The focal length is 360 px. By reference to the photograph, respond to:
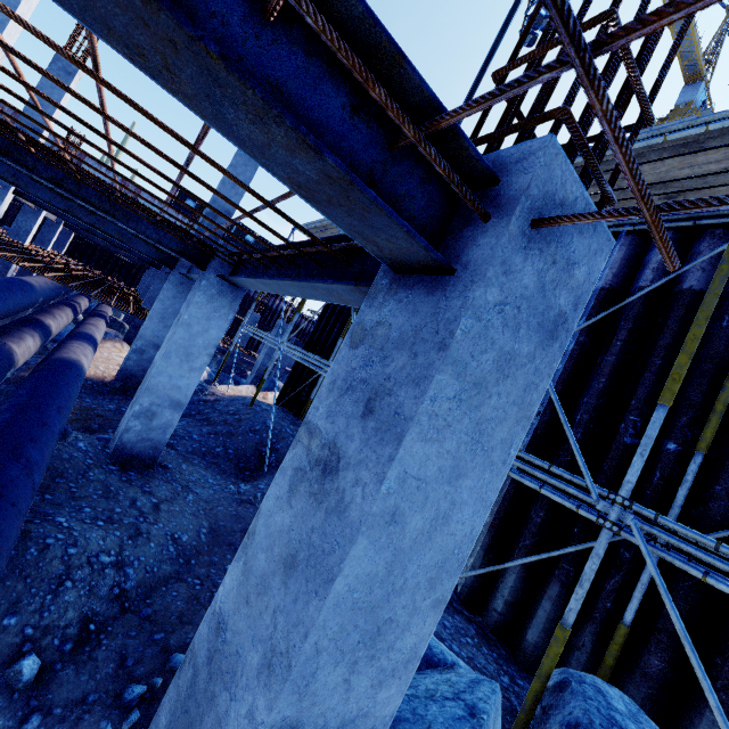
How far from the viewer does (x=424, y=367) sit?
3.88ft

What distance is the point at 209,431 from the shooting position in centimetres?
812

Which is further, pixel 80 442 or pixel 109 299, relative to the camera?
pixel 109 299

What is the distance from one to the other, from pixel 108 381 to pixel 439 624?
367 inches

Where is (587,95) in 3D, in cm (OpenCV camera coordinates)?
(42, -51, 69)

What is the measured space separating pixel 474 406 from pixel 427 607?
2.60ft

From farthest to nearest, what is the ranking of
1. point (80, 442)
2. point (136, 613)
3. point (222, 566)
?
1. point (80, 442)
2. point (222, 566)
3. point (136, 613)

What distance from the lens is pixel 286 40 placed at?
966 mm

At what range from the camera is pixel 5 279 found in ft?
21.3

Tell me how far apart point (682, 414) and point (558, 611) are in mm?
2738

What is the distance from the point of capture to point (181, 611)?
3322 mm

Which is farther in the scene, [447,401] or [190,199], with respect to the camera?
[190,199]

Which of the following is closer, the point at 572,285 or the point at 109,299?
the point at 572,285

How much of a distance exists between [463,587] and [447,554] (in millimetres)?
4732

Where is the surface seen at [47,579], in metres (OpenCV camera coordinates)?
(-2.52, 1.71, 2.90)

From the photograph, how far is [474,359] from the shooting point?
1213 mm

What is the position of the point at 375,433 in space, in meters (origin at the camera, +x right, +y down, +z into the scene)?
(0.04, 0.23, 1.23)

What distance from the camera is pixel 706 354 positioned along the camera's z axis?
14.0 feet

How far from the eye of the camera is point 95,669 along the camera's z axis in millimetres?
2641

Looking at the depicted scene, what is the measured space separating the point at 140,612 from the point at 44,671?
2.40ft

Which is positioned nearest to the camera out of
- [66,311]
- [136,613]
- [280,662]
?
[280,662]

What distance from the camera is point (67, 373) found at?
18.2 feet

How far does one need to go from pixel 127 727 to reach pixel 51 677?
0.65 meters
